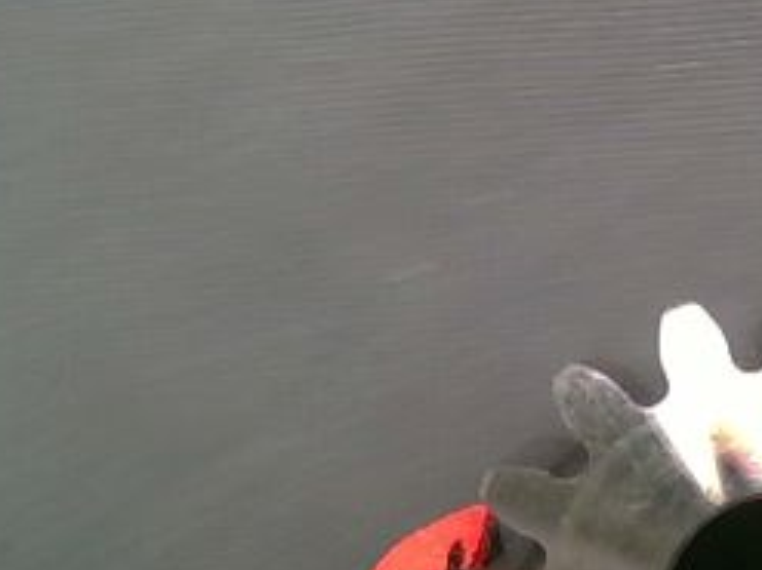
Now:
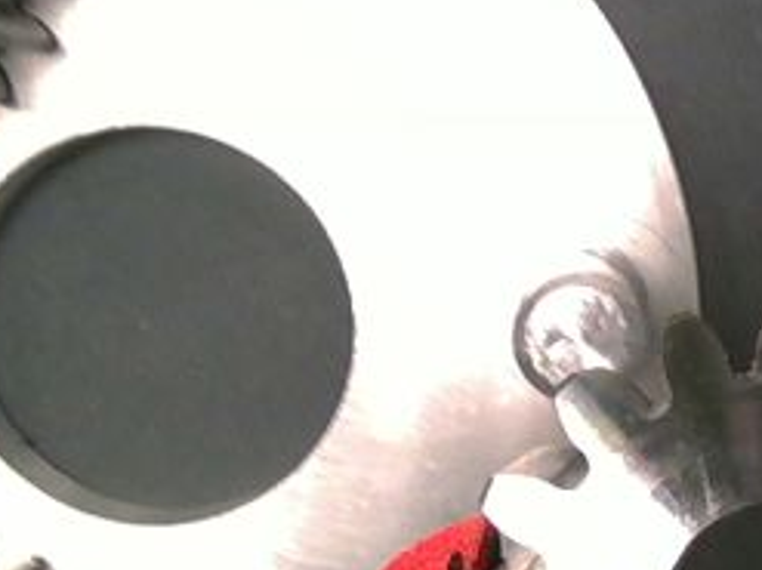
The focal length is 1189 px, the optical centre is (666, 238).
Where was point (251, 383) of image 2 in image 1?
out of view
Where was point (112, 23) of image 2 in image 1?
out of view
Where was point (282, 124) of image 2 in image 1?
out of view
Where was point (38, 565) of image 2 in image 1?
out of view
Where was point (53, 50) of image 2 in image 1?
out of view
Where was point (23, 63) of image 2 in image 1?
out of view
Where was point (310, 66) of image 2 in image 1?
out of view
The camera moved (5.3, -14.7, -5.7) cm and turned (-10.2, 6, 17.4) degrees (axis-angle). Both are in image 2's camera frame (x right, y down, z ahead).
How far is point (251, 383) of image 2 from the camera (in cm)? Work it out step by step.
Same point in image 1: out of view, so can't triangulate
Estimated depth: about 15.4 cm
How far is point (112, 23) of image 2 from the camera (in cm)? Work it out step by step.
Same point in image 1: out of view, so can't triangulate
Estimated depth: about 14.3 cm
